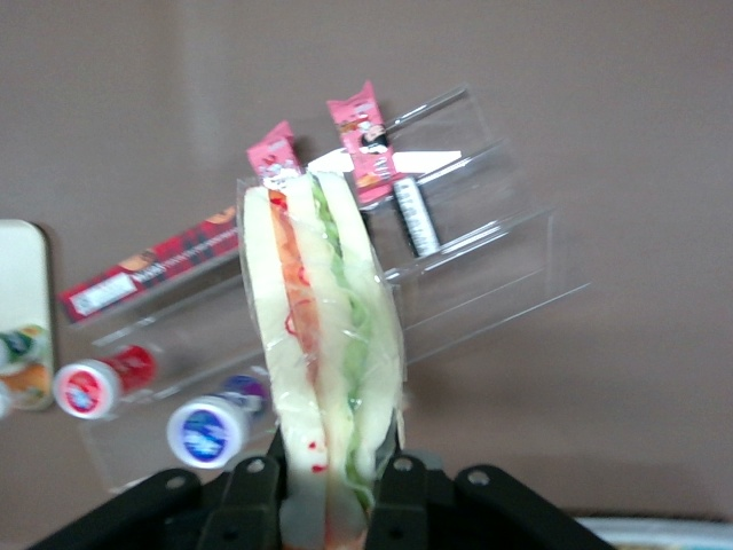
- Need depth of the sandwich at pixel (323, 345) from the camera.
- 13.5 centimetres
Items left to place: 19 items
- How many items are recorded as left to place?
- 19 items
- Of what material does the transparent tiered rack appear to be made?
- The rack appears to be made of clear plastic.
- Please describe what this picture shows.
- The picture shows a black gripper at a wrapped sandwich, with a clear tiered rack holding small packaged goods behind it on a brownish-grey surface.
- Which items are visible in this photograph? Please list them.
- Wrapped sandwich, white-capped containers, pink packets, red patterned box, clear rack, black gripper
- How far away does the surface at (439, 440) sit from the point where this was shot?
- 56.4 centimetres
